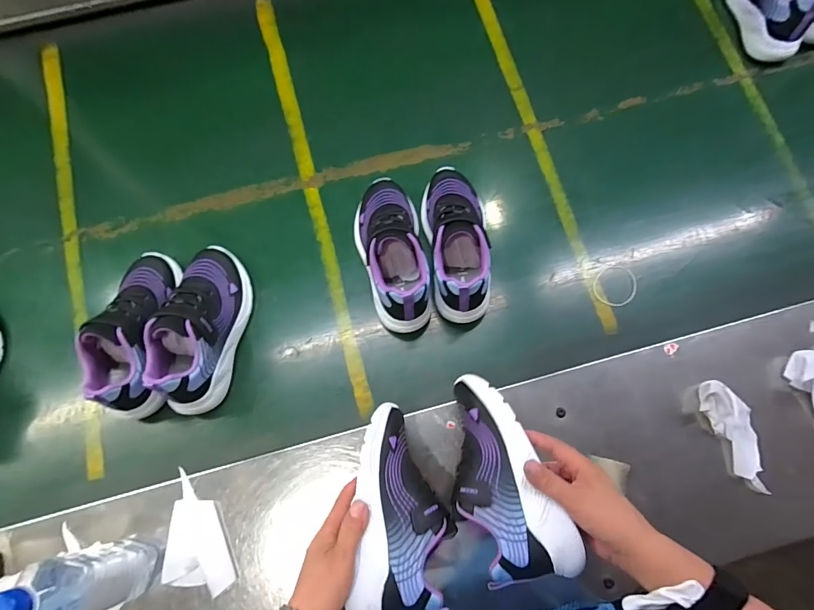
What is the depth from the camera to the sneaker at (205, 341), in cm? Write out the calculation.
Opposite edges: (220, 246), (171, 410)
True size across the line of sight ≈ 21.7 cm
Apparent size = √((220 − 171)² + (410 − 246)²) = 171 px
Focal length ≈ 410 px
Distance = focal length × true size / apparent size = 410 × 21.7 / 171 = 52.0 cm
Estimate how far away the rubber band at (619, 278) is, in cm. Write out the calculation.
Opposite edges: (592, 285), (637, 285)
True size across the line of sight ≈ 6.4 cm
Apparent size = 637 − 592 = 45 px
Distance = focal length × true size / apparent size = 410 × 6.4 / 45 = 58.3 cm
